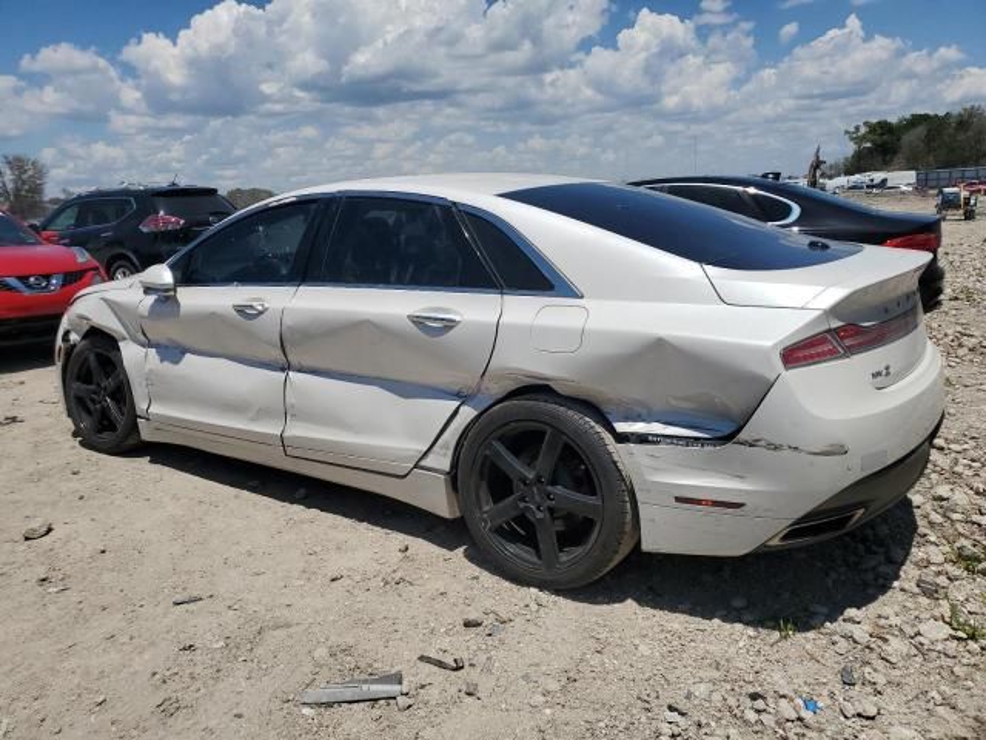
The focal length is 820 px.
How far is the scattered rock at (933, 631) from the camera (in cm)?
285.0
